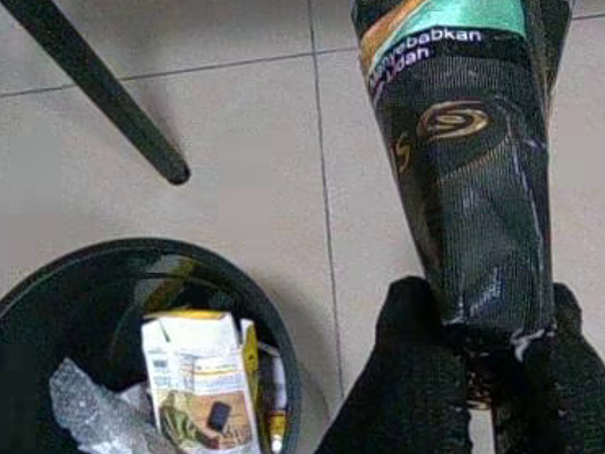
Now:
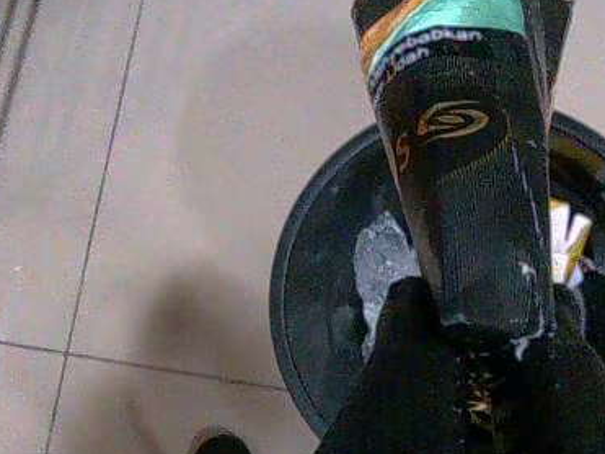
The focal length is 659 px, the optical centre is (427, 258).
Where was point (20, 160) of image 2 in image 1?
out of view
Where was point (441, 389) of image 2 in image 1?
on the gripper
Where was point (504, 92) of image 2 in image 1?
on the gripper
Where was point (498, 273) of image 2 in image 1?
moved
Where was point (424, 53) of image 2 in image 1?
moved
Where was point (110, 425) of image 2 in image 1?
out of view
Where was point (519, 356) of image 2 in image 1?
on the gripper
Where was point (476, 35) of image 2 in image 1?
moved
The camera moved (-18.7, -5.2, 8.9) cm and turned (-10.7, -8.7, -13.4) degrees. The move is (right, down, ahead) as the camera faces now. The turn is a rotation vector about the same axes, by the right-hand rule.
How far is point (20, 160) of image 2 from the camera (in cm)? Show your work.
Same point in image 1: out of view, so can't triangulate
Depth by eye: about 75.1 cm
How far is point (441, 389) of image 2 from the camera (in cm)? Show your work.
Same point in image 1: it moves with the camera, so can't triangulate
Depth by eye: about 7.0 cm
